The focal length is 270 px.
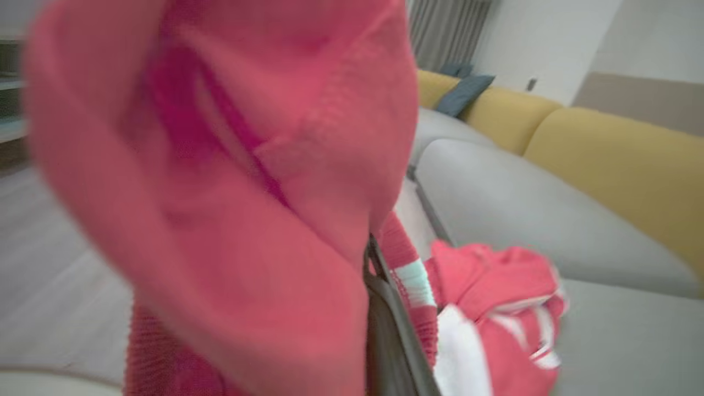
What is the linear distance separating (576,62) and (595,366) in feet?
7.61

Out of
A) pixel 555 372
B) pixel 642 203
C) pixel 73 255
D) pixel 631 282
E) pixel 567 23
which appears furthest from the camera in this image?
pixel 567 23

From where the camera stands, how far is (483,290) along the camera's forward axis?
0.34 metres

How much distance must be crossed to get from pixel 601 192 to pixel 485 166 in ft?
1.59

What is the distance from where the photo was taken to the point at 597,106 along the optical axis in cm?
168.4

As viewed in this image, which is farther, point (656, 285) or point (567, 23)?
point (567, 23)

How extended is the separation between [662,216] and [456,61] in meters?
3.37

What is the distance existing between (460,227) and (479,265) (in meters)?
0.66

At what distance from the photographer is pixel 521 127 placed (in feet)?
5.62

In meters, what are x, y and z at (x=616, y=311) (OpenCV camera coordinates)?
(0.439, 0.185, 0.440)

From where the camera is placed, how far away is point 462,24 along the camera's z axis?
11.316 ft

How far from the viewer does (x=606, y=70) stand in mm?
1724

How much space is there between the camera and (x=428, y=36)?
353.5 cm

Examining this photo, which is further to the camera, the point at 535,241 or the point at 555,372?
the point at 535,241

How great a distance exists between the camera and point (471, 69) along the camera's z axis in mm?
3326

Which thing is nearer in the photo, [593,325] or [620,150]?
[593,325]

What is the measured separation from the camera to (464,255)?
0.40 metres

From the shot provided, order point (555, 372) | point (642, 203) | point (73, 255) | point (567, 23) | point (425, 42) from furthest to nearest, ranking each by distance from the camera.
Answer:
point (425, 42), point (567, 23), point (642, 203), point (73, 255), point (555, 372)

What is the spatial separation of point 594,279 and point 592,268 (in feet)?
0.08

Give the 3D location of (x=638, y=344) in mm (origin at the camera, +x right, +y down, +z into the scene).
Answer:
(416, 209, 379)

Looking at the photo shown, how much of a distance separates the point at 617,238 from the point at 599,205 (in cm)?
27.7

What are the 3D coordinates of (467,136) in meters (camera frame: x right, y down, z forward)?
(0.756, -0.412, 1.780)

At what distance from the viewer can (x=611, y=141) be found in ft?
3.73
